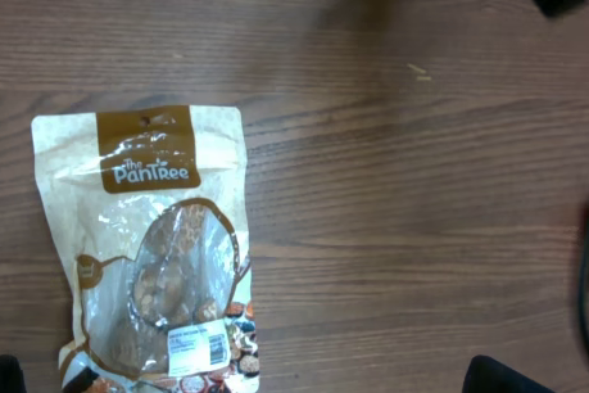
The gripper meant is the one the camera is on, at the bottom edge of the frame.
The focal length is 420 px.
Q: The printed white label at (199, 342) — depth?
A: 31.3 cm
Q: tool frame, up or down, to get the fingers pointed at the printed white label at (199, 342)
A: Down
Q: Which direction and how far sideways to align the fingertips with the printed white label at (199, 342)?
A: Left: 2.8 cm
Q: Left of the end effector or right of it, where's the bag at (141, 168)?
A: Left
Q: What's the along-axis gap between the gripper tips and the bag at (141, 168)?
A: 21.5 cm
